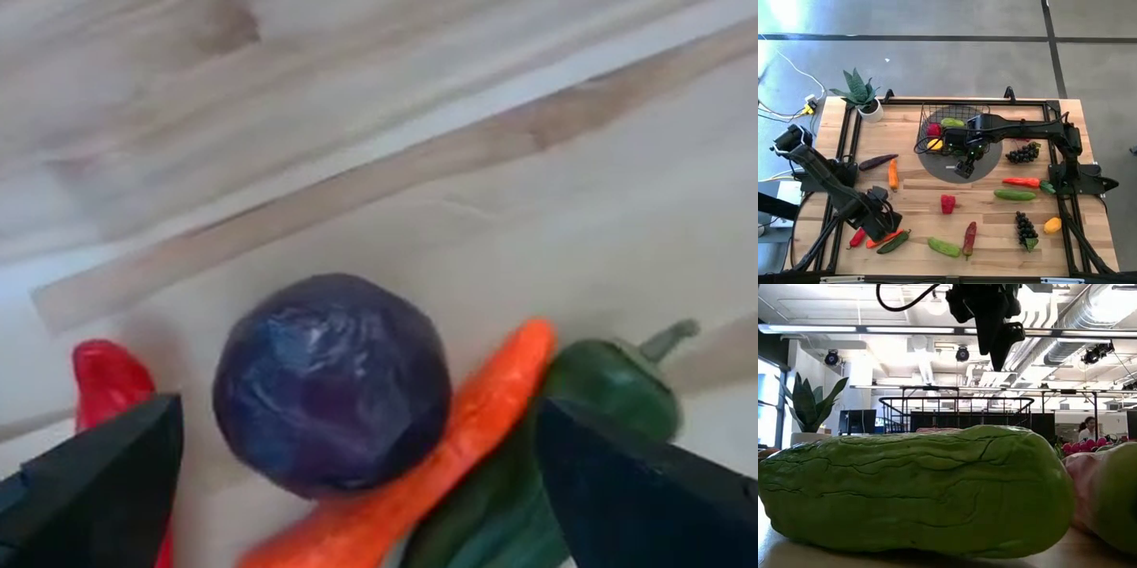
Input: Distance the end effector must still advance to draw even with the purple onion seen at 331,384 in centimetres? Digits only.
Output: 4.7
Input: Please check if the fingers are aligned to the purple onion seen at 331,384 within 4 cm. Answer yes or no.
Output: Yes.
